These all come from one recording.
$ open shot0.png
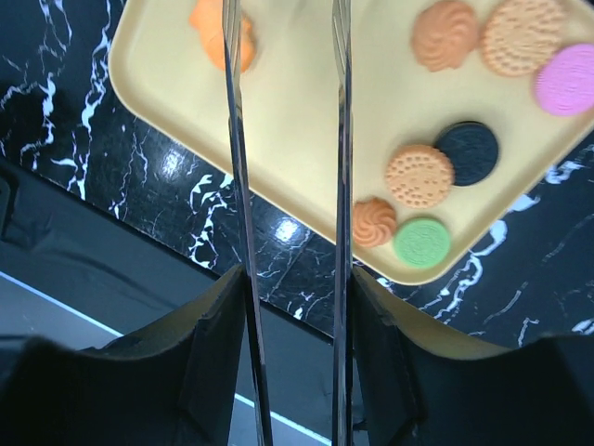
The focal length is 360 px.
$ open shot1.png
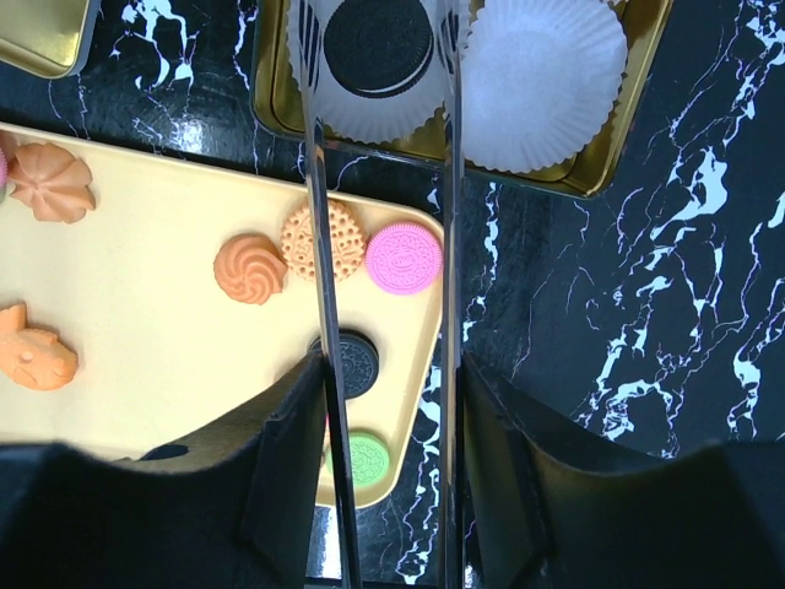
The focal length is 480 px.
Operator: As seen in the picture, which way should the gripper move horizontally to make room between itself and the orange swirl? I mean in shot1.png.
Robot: right
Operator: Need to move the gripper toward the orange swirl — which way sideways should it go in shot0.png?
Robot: right
